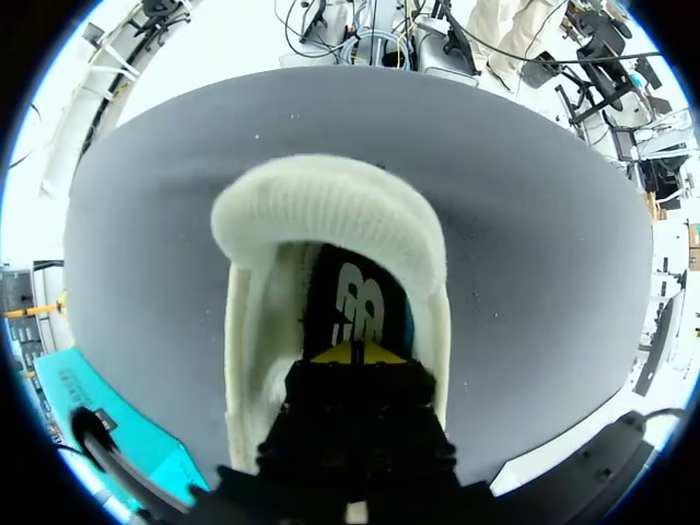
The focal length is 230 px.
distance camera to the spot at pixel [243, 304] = 80 mm
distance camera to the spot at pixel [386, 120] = 148 mm
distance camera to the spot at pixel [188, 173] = 150 mm
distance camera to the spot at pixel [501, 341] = 147 mm
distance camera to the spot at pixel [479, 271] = 147 mm
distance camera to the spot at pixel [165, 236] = 150 mm
